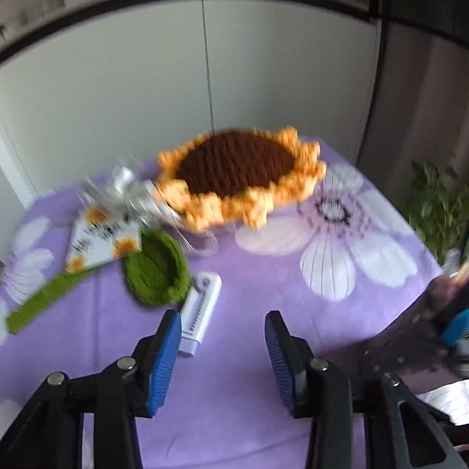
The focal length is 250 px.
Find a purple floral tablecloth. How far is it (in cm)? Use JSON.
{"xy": [245, 394], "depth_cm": 17.0}
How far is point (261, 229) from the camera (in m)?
0.28
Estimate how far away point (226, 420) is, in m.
0.16
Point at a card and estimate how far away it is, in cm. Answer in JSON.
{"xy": [101, 242], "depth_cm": 23.3}
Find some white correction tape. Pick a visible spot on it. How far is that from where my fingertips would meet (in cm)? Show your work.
Where the fingertips would meet: pixel (225, 319), depth ≈ 13.1 cm
White correction tape: pixel (201, 310), depth ≈ 20.3 cm
Ahead = object depth − fingertip depth = 20.3 − 13.1 = 7.2 cm
Right of the fingertips ≈ -2.1 cm
Down from the fingertips ≈ 1.2 cm
Distance = √(ahead² + right² + down²) = √(7.2² + (-2.1)² + 1.2²) = 7.6 cm
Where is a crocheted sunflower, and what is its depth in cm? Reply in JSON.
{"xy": [241, 174], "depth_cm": 23.3}
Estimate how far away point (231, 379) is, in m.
0.18
